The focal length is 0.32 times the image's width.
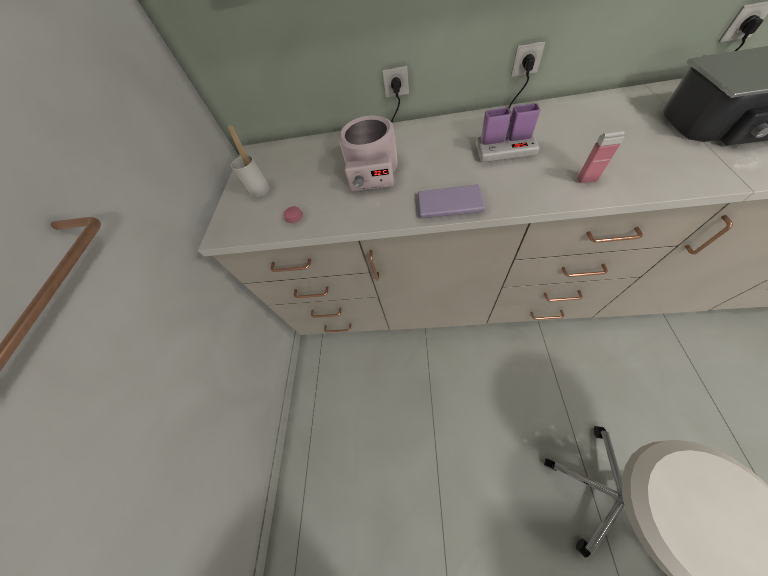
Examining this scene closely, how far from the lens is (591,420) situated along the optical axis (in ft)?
4.000

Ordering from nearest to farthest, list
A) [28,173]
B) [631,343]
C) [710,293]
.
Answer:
[28,173] < [710,293] < [631,343]

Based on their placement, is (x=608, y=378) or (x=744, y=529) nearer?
(x=744, y=529)

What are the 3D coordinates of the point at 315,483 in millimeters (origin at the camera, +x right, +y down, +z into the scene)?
(-311, 886, 1251)

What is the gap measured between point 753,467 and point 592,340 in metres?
0.658

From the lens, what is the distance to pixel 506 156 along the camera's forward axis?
0.850 metres

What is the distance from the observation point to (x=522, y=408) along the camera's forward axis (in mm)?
1281

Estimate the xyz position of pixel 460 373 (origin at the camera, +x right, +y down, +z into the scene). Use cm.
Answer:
(38.8, 43.4, 140.0)

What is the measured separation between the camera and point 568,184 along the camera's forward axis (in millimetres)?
773

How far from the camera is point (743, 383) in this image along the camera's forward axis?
1.207 m

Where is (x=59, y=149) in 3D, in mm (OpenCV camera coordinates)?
(-679, -290, 577)

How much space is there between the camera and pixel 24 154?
52.4 cm

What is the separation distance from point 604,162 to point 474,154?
34.9 centimetres

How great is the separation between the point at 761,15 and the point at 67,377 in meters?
2.018

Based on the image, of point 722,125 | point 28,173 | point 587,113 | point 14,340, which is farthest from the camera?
point 587,113

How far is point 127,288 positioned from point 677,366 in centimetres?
211.4

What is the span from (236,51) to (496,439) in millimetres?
1768

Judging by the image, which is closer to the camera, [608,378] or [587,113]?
[587,113]

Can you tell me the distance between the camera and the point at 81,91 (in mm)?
625

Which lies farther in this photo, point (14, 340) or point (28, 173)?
point (28, 173)

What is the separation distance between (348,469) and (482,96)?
5.335 ft

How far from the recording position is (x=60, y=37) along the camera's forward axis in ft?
1.950

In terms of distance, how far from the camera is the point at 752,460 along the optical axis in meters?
1.077
